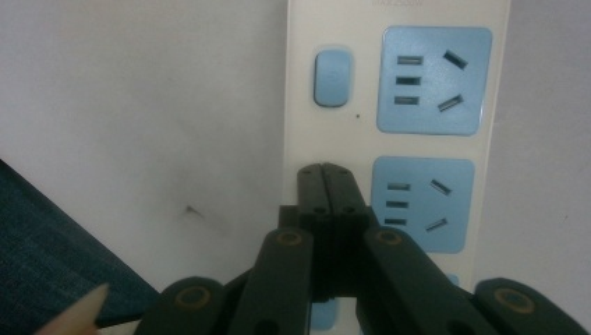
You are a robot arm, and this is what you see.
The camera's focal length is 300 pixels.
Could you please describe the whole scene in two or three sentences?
A white power strip with light blue socket panels and a blue button lies on a pale grey surface. A dark gripper reaches in from the bottom and covers part of the strip. Some dark blue fabric and what looks like a fingertip are visible at the lower left.
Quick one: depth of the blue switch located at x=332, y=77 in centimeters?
Roughly 10.0 cm.
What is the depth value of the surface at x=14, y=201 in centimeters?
Roughly 18.9 cm.
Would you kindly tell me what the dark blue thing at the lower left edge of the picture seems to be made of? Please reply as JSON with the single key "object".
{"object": "fabric"}
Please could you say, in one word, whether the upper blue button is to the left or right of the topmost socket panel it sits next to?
Left
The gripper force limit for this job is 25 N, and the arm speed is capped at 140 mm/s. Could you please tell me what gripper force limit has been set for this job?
The gripper force limit is 25 N.
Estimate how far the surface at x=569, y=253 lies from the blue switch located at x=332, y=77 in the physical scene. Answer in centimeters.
Roughly 13.6 cm.
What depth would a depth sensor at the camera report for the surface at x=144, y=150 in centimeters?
Roughly 14.2 cm.
